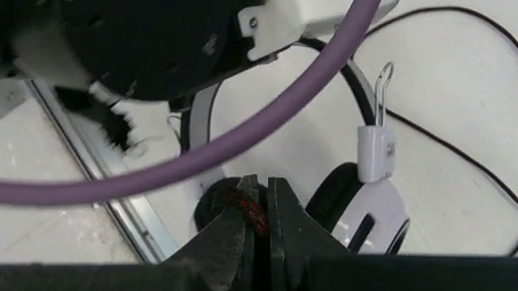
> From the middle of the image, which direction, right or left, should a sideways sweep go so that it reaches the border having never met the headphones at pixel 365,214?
left
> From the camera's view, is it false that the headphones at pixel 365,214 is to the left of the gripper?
yes
